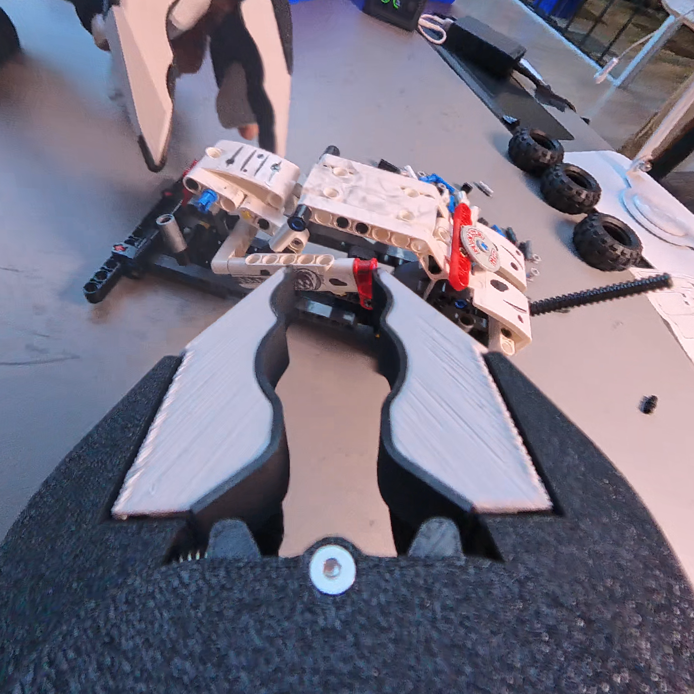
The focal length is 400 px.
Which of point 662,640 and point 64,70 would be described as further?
point 64,70

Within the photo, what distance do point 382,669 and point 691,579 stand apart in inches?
10.15

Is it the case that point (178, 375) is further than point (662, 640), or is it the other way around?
point (178, 375)

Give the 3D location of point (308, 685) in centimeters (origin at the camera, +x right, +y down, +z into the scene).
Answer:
(-0.4, 3.5, 4.6)

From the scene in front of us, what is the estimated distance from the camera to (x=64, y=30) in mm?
281

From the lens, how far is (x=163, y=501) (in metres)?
0.065

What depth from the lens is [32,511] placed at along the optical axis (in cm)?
6.3

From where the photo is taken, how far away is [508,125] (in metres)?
0.450

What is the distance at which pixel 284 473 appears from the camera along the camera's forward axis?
8.1 cm

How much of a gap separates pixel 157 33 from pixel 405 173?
0.205m

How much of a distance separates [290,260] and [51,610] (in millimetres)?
130

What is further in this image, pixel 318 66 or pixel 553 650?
pixel 318 66

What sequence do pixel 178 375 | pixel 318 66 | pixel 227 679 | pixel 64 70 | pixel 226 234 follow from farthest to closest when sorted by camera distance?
pixel 318 66, pixel 64 70, pixel 226 234, pixel 178 375, pixel 227 679

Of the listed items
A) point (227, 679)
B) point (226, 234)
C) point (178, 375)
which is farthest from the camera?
point (226, 234)

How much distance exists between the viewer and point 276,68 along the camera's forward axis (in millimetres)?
208

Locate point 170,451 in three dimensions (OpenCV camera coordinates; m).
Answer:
(-0.032, 0.018, 0.073)

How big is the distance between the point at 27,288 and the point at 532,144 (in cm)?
42.6

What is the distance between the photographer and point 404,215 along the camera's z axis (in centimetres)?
15.3

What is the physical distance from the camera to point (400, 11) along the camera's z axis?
487 millimetres

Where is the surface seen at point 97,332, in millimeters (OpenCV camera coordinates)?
(-117, -8, 183)

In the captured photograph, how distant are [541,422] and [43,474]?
6.72 inches

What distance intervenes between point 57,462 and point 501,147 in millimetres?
457

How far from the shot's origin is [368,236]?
151 mm
